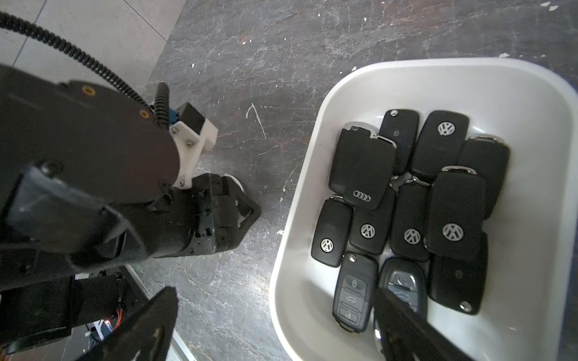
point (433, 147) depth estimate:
19 cm
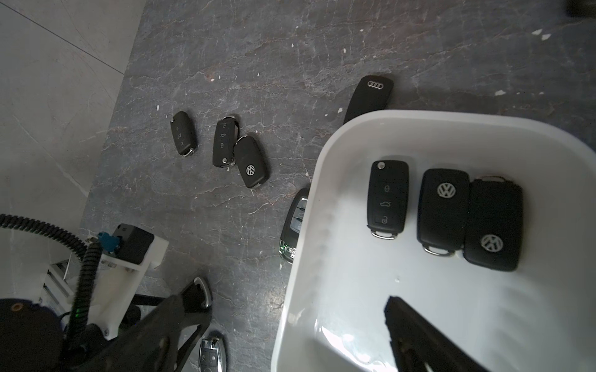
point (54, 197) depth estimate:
45 cm
